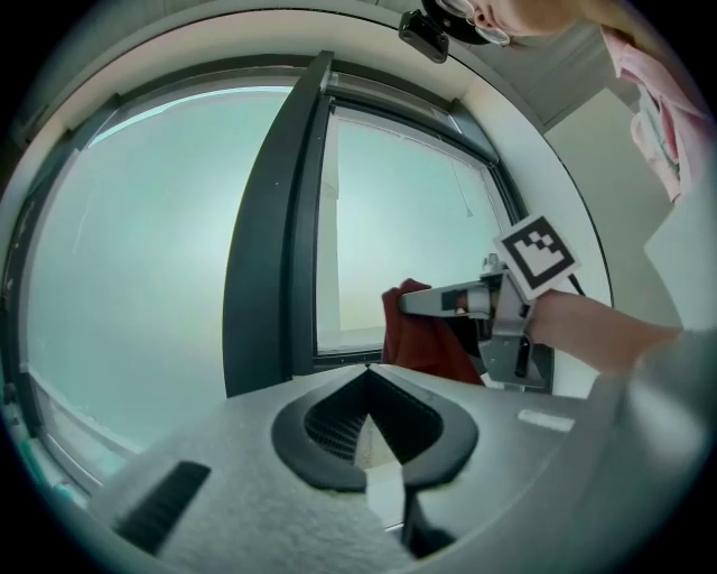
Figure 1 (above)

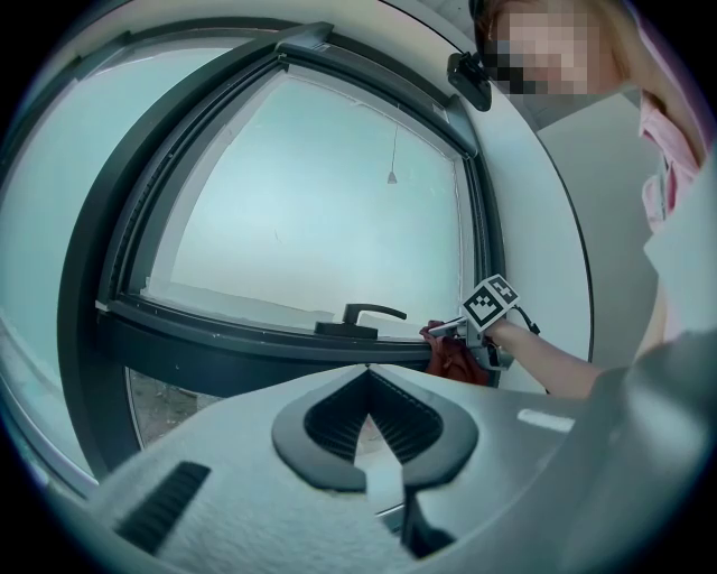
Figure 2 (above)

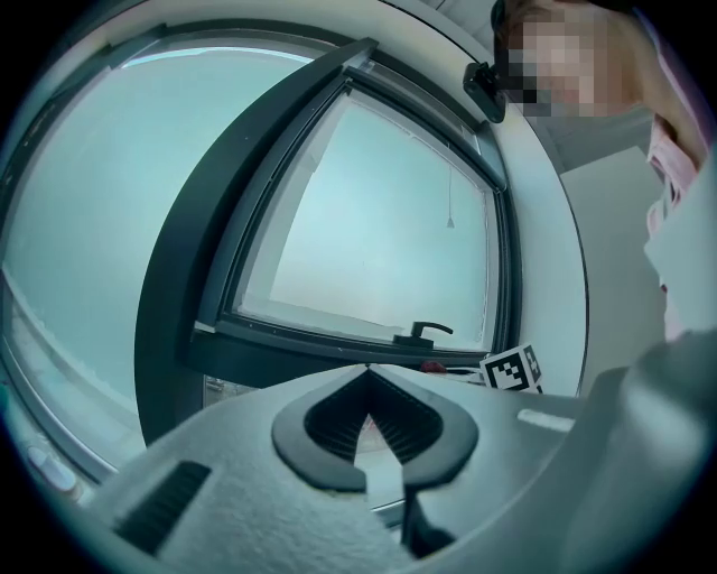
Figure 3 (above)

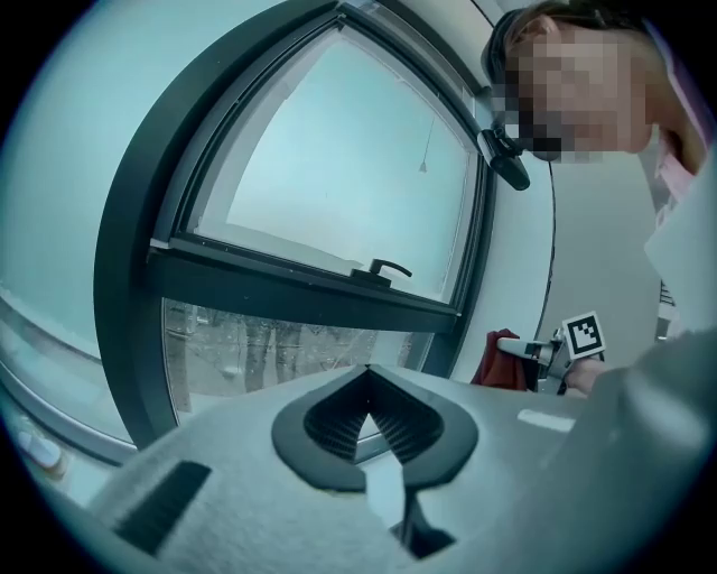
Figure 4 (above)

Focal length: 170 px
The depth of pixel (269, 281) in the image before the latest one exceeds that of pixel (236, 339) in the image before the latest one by 8.9 cm.
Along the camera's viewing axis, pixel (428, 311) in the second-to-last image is 44.9 cm out.
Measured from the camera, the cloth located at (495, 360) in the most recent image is 26.2 cm away.
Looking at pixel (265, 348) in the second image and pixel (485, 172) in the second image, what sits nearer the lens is pixel (265, 348) in the second image.
